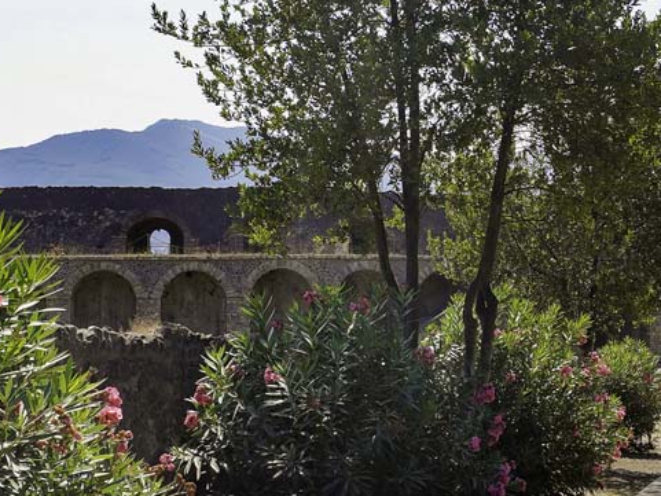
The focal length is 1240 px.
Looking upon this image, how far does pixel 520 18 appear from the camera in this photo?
40.6ft

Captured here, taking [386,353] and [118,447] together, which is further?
[386,353]

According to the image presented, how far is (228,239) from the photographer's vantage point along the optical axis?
136ft

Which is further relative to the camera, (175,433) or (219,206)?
(219,206)

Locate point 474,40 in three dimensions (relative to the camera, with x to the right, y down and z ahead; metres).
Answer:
(1.43, -2.06, 12.28)

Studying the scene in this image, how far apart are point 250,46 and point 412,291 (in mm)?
3521

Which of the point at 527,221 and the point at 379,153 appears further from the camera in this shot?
the point at 527,221

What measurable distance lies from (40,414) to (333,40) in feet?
28.9

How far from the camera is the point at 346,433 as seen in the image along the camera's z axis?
847cm

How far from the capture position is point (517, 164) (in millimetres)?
15977

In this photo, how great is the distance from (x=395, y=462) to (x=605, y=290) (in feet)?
43.9

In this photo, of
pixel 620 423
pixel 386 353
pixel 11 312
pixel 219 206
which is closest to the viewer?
pixel 11 312

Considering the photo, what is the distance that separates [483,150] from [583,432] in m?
3.23

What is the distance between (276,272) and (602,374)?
80.8 ft

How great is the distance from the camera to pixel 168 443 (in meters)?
9.42

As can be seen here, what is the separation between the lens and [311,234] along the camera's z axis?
40.2 metres

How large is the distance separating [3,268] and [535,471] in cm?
911

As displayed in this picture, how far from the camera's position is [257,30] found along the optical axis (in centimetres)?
1311

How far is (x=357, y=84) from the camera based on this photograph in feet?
39.9

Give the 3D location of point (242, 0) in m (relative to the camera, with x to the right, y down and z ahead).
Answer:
(-0.93, -2.63, 13.34)

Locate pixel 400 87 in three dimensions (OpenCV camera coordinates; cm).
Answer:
(69, -158, 1217)

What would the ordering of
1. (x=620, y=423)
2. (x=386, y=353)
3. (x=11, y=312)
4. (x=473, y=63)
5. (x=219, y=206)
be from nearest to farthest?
(x=11, y=312), (x=386, y=353), (x=473, y=63), (x=620, y=423), (x=219, y=206)

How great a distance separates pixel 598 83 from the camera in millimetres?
12269
